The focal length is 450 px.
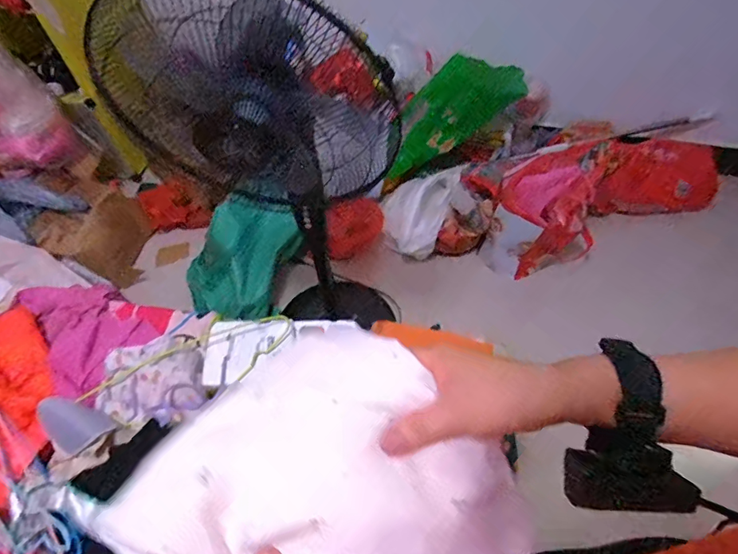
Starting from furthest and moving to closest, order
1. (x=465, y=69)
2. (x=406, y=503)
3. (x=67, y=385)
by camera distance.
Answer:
(x=465, y=69), (x=67, y=385), (x=406, y=503)

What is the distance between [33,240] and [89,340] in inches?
25.73

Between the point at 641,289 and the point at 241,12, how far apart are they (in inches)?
48.88

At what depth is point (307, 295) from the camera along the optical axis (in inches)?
51.24

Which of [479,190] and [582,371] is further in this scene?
[479,190]

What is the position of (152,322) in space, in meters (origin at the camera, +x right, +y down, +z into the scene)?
(-0.463, 0.097, 0.966)

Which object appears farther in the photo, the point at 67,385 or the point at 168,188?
the point at 168,188

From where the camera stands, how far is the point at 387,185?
1.51 m

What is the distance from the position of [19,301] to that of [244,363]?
53.7 cm

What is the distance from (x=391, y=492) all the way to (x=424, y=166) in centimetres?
124.8

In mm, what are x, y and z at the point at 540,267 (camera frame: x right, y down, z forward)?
(508, -29, 1334)

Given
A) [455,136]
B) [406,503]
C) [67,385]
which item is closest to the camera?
[406,503]

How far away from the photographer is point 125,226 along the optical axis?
4.694 ft

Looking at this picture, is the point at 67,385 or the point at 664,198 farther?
the point at 664,198

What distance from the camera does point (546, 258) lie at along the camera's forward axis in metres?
1.30

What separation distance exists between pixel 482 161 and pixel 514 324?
542 mm

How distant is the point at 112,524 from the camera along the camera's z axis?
244 mm

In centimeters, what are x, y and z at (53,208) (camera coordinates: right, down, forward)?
(-93.3, -20.3, 132.9)

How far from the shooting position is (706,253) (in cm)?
118.8

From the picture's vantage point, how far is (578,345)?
4.774 ft

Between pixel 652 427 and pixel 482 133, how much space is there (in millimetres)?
1190

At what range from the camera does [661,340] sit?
4.382 feet

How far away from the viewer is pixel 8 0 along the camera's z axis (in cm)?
116.6
